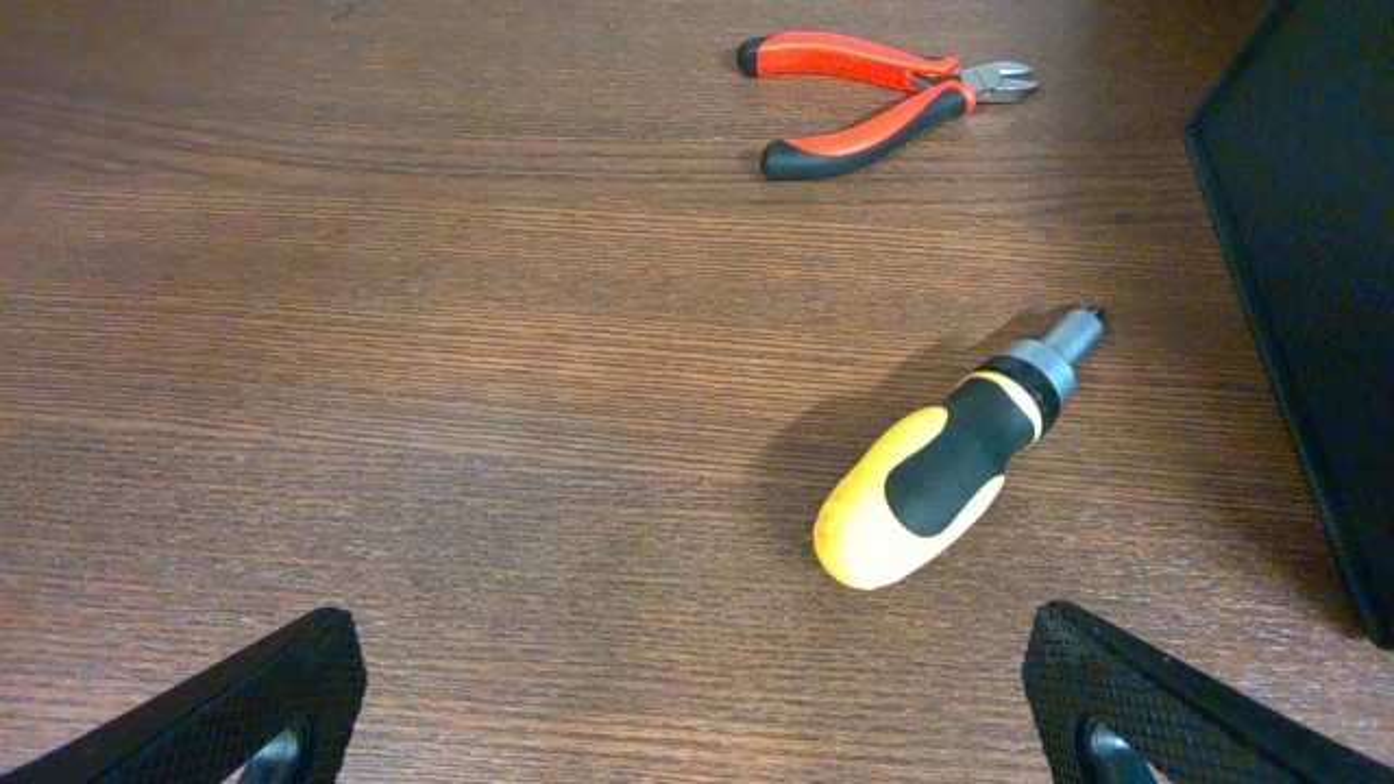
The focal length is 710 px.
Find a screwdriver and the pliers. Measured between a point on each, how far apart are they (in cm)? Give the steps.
Screwdriver: at (918, 491), depth ≈ 16.3 cm
Pliers: at (950, 88), depth ≈ 25.2 cm
Offset across the image ≈ 13.8 cm
Depth offset = 25.2 - 16.3 = 8.9 cm
Straight-line distance = √(offset across the image² + depth offset²) = √(13.8² + 8.9²) = 16.4 cm
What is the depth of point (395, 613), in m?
0.184
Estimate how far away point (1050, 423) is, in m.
0.185
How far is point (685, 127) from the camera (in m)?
0.265
